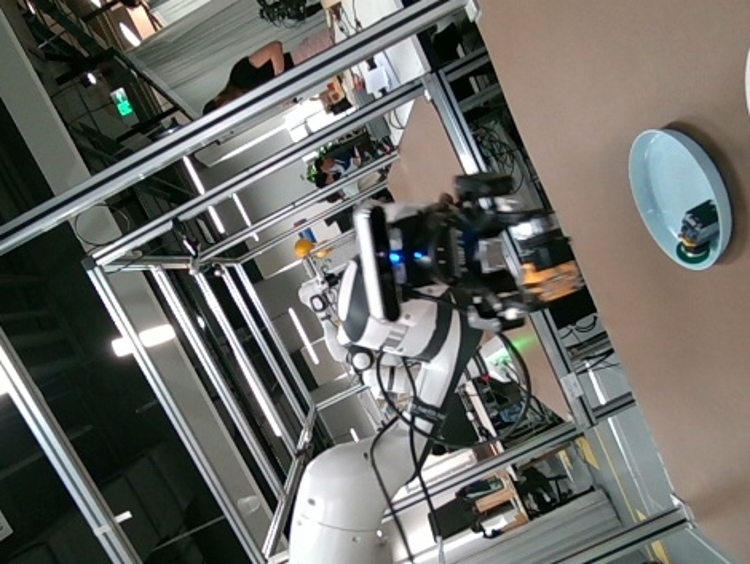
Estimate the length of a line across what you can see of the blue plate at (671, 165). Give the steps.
Actual span ≈ 18.1 cm
Edges: (648, 129), (714, 262)
Span in pixels = √((714 - 648)² + (262 - 129)²) = 148 px
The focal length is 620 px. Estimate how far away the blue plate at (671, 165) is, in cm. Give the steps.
Distance = focal length × actual span / span in pixels = 620 × 18.1 / 148 = 75.8 cm
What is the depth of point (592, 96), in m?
0.873
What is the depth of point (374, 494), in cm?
62.3
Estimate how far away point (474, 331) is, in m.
0.578
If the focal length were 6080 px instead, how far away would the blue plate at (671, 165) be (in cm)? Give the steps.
Distance = focal length × actual span / span in pixels = 6080 × 18.1 / 148 = 743.6 cm
